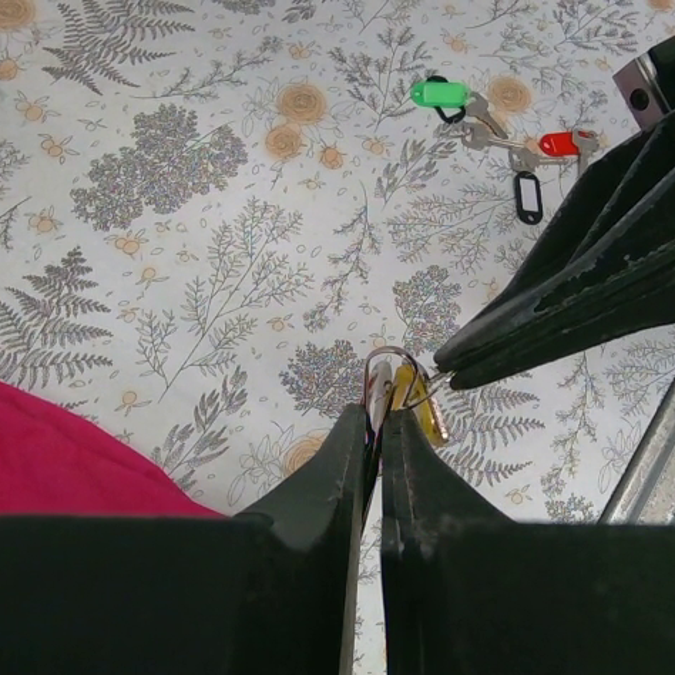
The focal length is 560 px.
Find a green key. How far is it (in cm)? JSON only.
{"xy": [429, 93], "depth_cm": 46.3}
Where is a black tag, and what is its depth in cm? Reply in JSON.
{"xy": [527, 188], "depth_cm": 45.3}
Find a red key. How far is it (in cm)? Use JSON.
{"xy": [556, 143], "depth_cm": 47.4}
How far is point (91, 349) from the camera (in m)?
0.361
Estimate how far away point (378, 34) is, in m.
0.479
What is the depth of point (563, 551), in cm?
3.2
